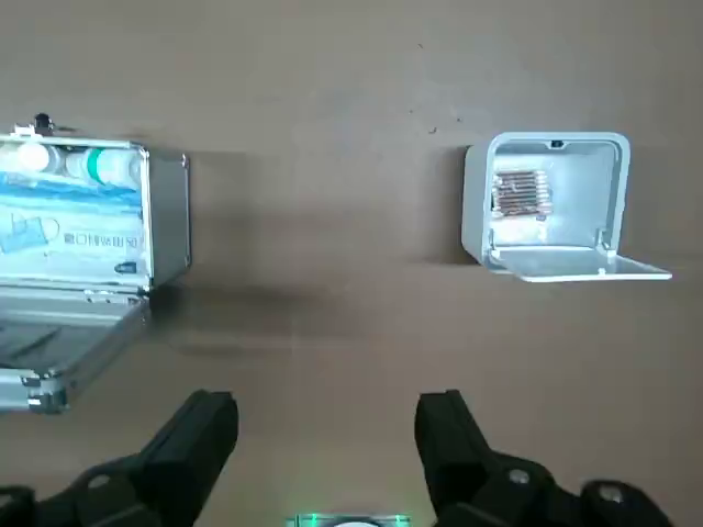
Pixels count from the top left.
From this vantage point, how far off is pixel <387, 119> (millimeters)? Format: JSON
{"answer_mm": 539}
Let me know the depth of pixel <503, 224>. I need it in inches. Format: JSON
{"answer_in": 20.2}
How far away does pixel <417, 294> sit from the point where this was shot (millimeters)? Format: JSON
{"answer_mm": 590}
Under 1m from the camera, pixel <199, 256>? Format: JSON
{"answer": true}
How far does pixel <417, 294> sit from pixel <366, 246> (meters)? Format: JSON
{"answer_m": 0.099}
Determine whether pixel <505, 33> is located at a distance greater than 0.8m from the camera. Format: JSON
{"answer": false}
